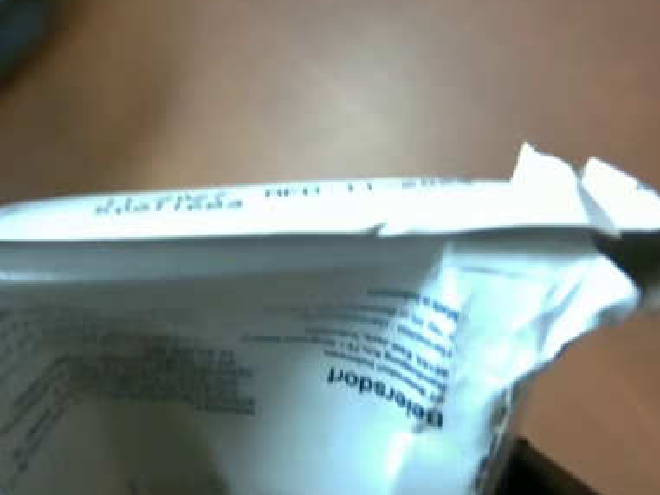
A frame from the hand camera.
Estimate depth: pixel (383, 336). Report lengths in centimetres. 6.8
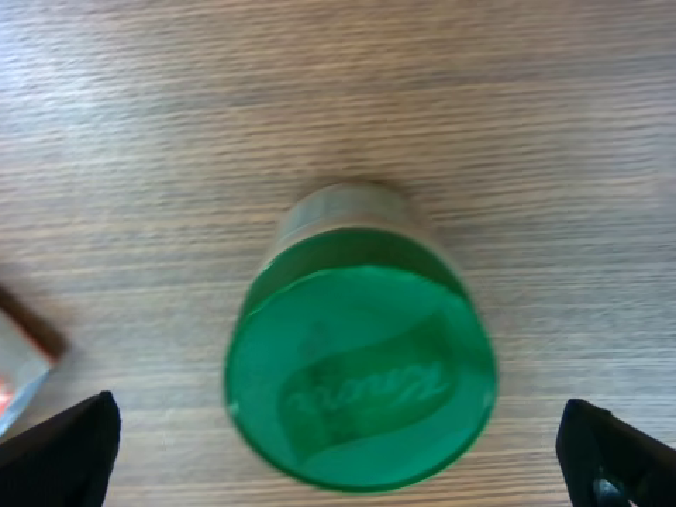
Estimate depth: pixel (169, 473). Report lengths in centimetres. 23.0
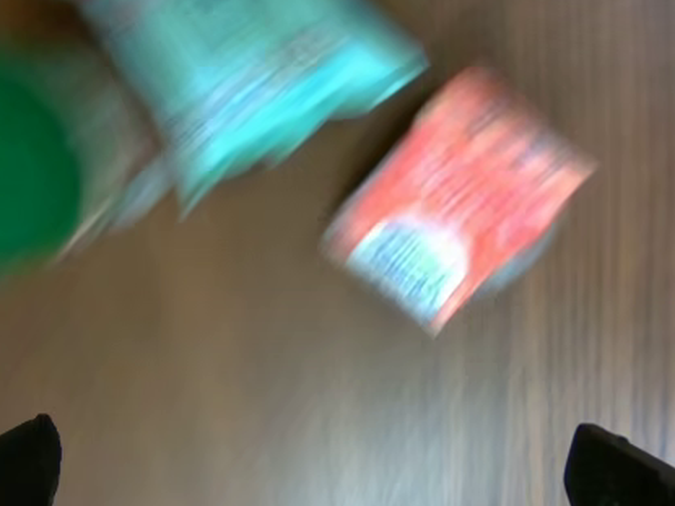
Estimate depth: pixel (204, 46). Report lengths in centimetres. 16.6
